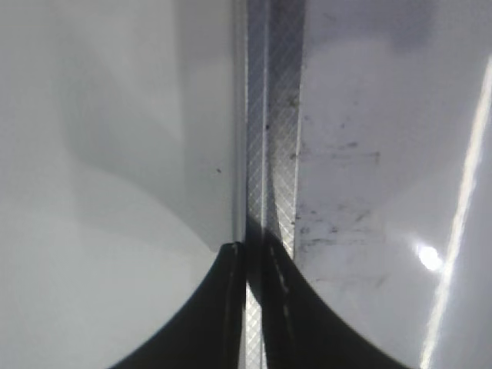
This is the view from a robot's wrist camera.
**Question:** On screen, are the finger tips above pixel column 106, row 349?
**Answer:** yes

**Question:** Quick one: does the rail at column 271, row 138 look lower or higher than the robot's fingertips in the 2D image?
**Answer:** higher

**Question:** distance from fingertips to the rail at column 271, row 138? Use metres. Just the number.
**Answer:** 0.047

